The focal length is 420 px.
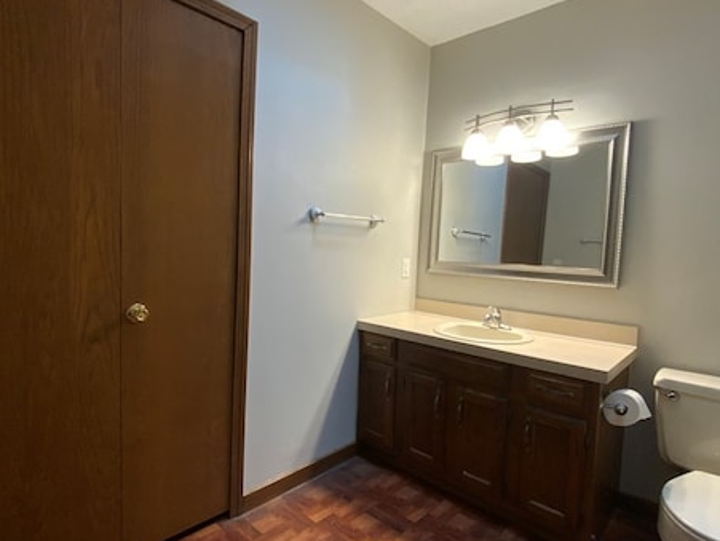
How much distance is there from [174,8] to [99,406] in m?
1.41

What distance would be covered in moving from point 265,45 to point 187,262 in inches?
37.8

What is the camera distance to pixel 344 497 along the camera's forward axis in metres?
2.03

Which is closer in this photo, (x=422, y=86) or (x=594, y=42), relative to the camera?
(x=594, y=42)

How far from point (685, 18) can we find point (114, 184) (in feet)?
7.80

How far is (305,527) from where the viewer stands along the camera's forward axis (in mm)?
1800

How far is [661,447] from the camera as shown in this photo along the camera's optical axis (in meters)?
1.69

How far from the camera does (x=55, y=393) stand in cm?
136

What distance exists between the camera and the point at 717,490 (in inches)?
57.0

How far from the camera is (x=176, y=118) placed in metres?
1.55

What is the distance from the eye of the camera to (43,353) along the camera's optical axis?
133cm

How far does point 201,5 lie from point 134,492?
1.81 meters

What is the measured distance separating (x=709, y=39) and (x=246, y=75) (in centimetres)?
192

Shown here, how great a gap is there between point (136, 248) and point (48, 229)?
25 centimetres

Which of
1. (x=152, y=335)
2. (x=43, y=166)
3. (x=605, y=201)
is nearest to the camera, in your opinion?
(x=43, y=166)

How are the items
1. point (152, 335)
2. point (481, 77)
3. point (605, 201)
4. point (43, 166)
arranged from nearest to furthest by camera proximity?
point (43, 166) → point (152, 335) → point (605, 201) → point (481, 77)

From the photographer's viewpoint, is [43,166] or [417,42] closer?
[43,166]

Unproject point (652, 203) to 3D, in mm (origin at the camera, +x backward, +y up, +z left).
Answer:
(-1876, 300, -1315)

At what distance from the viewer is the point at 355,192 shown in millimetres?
2217

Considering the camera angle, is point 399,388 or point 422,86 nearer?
point 399,388

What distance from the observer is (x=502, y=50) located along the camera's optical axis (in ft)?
7.63

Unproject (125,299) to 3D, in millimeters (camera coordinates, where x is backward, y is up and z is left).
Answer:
(-1480, -101, 815)

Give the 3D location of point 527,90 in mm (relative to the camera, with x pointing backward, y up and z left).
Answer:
(-2232, 953, -890)
